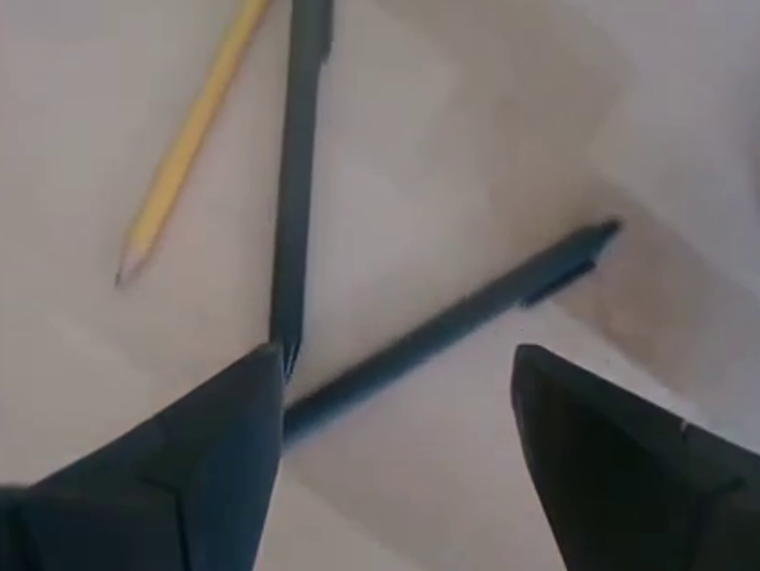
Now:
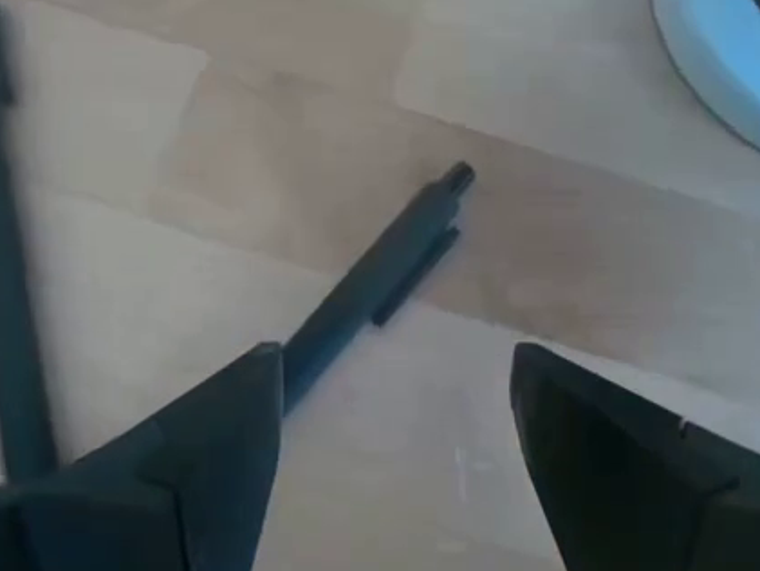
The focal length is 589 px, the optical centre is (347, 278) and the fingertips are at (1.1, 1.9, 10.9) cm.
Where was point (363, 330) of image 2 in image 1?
[512, 310]
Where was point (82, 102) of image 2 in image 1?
[372, 77]
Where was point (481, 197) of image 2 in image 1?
[620, 246]
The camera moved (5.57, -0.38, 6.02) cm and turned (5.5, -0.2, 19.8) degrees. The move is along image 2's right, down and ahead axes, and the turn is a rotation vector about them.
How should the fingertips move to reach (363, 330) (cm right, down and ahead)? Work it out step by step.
Same point in image 1: (512, 310)
Lens distortion: small
Without the rotation = (512, 310) rotated by (-5.5, 0.2, -19.8) degrees = (526, 307)
Shift in x = 526 - 363 = 163 px
Pixels from centre = 526 - 347 = 179 px
Depth = (focal length × move right - pixels from centre × move ahead) / shift = (589 × 5.57 - 179 × 6.02) / 163 = (3280.73 - 1077.58) / 163 = 2203.15 / 163 = 13.5 cm
Right of the camera = (x - centre x) × depth / focal length = (363 - 347) × 13.5 / 589 = 0.4 cm
Down from the camera = (y - centre y) × depth / focal length = (330 - 278) × 13.5 / 589 = 1.2 cm
From the fingertips = (right, down, depth) - fingertips = (0.4, 1.2, 13.5) - (1.1, 1.9, 10.9) = (-0.7, -0.7, 2.6) cm
Between the fingers? no
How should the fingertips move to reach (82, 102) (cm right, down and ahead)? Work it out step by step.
Same point in image 1: (372, 77)
Lens distortion: small
Without the rotation = (372, 77) rotated by (-5.5, 0.2, -19.8) degrees = (315, 140)
Shift in x = 315 - 82 = 233 px
Pixels from centre = 315 - 347 = -32 px
Depth = (focal length × move right - pixels from centre × move ahead) / shift = (589 × 5.57 - (-32) × 6.02) / 233 = (3280.73 - (-192.64)) / 233 = 3473.37 / 233 = 14.9 cm
Right of the camera = (x - centre x) × depth / focal length = (82 - 347) × 14.9 / 589 = -6.7 cm
Down from the camera = (y - centre y) × depth / focal length = (102 - 278) × 14.9 / 589 = -4.5 cm
From the fingertips = (right, down, depth) - fingertips = (-6.7, -4.5, 14.9) - (1.1, 1.9, 10.9) = (-7.8, -6.4, 4.0) cm
Between the fingers? no
